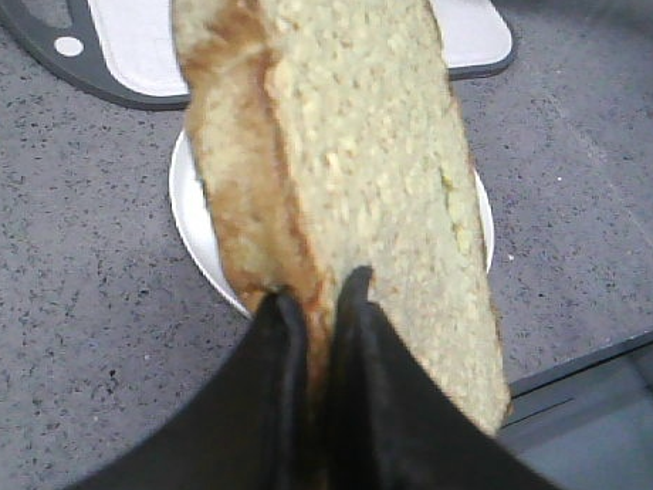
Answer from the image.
Q1. Of the surface at x=280, y=293 and the round white plate at x=192, y=222, which one is farther from the camera? Answer "skip" if you can't see it.
A1. The round white plate at x=192, y=222.

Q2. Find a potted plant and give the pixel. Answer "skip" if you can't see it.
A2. skip

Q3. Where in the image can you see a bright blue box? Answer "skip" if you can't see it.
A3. skip

